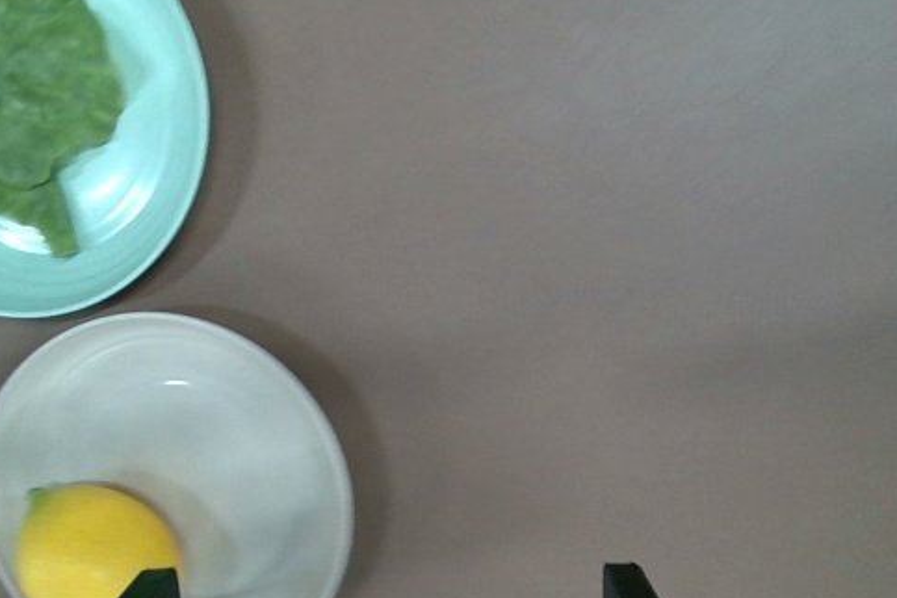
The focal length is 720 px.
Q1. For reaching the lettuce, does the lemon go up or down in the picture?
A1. up

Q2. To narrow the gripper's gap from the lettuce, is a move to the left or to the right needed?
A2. left

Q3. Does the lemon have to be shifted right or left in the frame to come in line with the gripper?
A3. right

